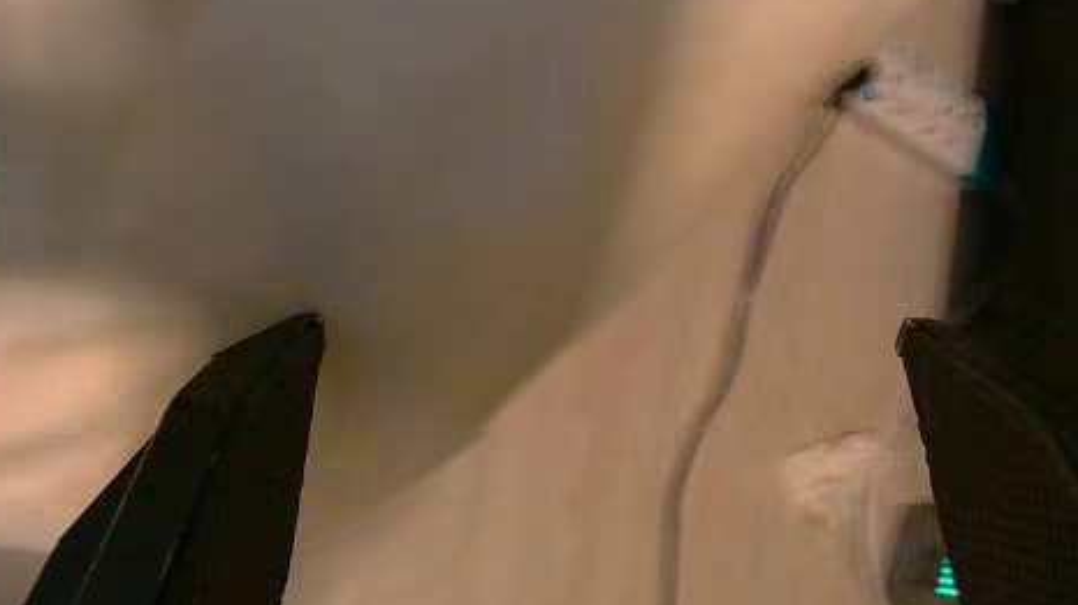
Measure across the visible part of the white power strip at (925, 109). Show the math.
Real span ≈ 6.6 cm
Edge pixels: (902, 147), (945, 78)
Span in pixels = √((945 - 902)² + (147 - 78)²) = 81 px
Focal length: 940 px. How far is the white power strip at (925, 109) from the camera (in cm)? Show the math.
Depth = focal length × real span / span in pixels = 940 × 6.6 / 81 = 76.6 cm
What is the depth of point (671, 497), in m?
0.603
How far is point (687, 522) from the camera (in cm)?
60.6
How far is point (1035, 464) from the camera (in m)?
0.082
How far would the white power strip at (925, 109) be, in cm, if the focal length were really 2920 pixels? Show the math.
Depth = focal length × real span / span in pixels = 2920 × 6.6 / 81 = 237.9 cm
